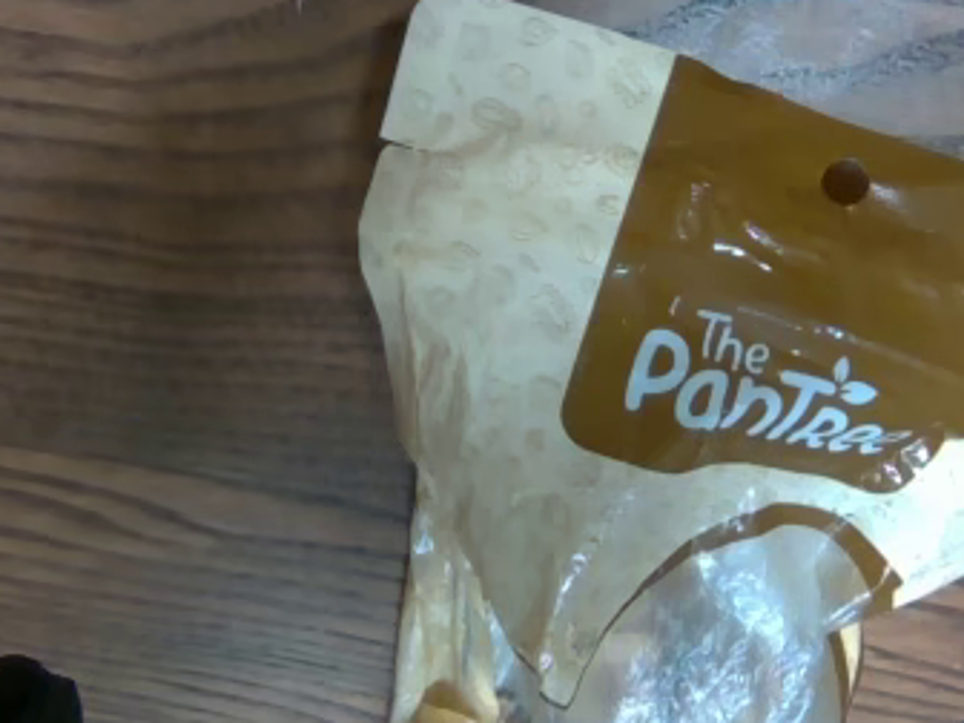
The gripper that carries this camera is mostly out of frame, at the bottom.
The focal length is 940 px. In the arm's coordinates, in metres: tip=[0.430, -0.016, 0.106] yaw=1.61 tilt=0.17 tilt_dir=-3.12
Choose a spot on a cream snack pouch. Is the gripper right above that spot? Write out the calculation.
Cream snack pouch: at (790, 357)
Going straight down, the gripper lands at: (504, 480)
Gap right in the picture: about 0.045 m
Gap up in the picture: about 0.022 m
Picture right, in the arm's axes = (cos(yaw), sin(yaw)) = (cos(1.61), sin(1.61)) = (-0.039, 0.999)
Picture up, in the arm's axes = (-sin(yaw), cos(yaw)) = (-0.999, -0.039)
Move = gap right * picture right + gap up * picture up = 0.045 * (-0.039, 0.999) + 0.022 * (-0.999, -0.039) = (-0.024, 0.044) m
New position = tip + move = (0.430, -0.016) + (-0.024, 0.044) = (0.406, 0.028) m
Distance to move = sqrt((-0.024)^2 + 0.044^2) = 0.050 m
Lined up (within 0.02 m)? 0.050 >= 0.02, so no
